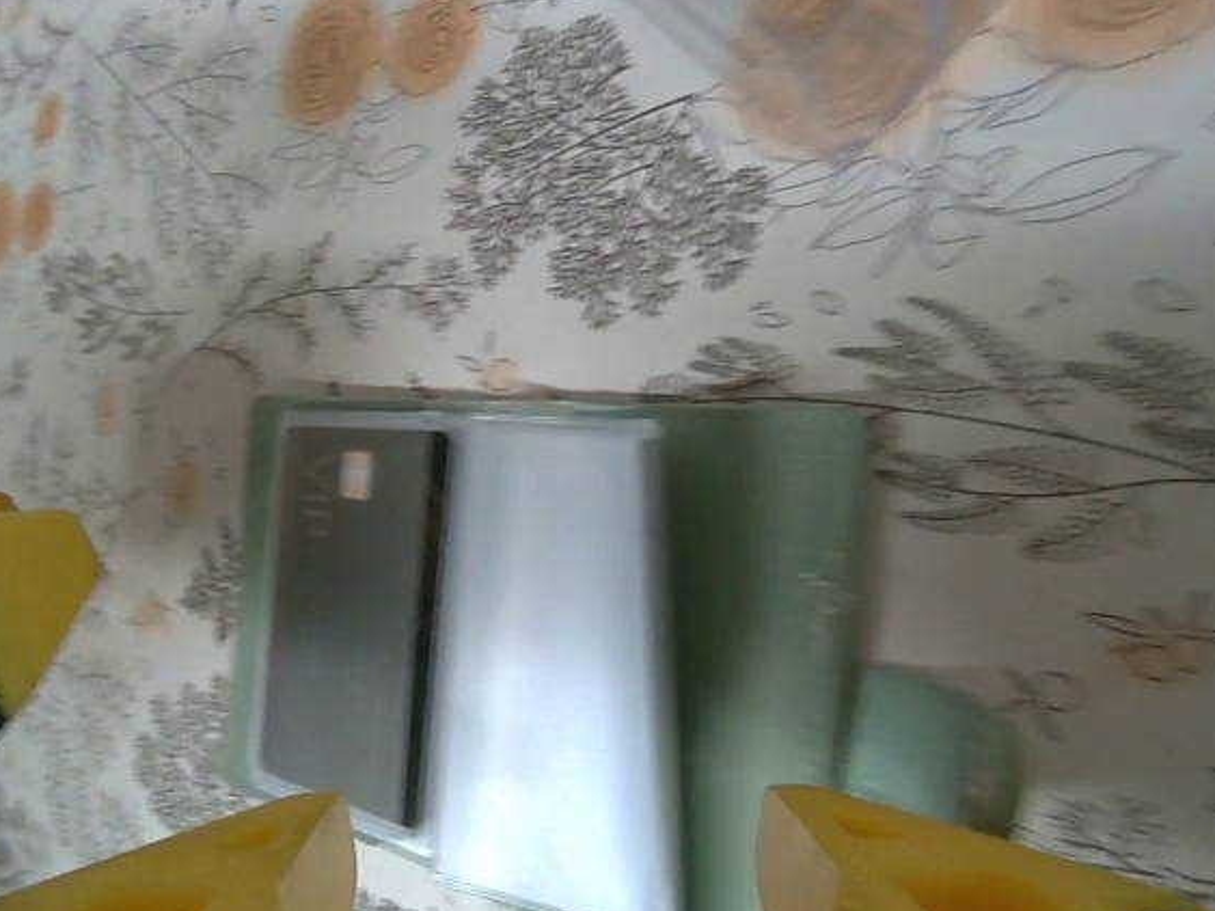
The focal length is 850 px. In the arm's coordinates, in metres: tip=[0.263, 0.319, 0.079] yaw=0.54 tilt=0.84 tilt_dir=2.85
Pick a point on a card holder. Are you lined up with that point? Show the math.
Card holder: at (756, 594)
Where the gripper would land if lowered vertically: (765, 757)
Offset right in the image ≈ -0.001 m
Offset up in the image ≈ 0.027 m
Image right, in the arm's axes = (cos(yaw), sin(yaw)) = (cos(0.54), sin(0.54)) = (0.858, 0.514)
Image up, in the arm's axes = (-sin(yaw), cos(yaw)) = (-0.514, 0.858)
Move = offset right * image right + offset up * image up = -0.001 * (0.858, 0.514) + 0.027 * (-0.514, 0.858) = (-0.015, 0.023) m
Goal = tip + move = (0.263, 0.319) + (-0.015, 0.023) = (0.248, 0.342) m
Length of the move = sqrt((-0.015)^2 + 0.023^2) = 0.027 m
Lined up (within 0.02 m)? 0.027 >= 0.02, so no
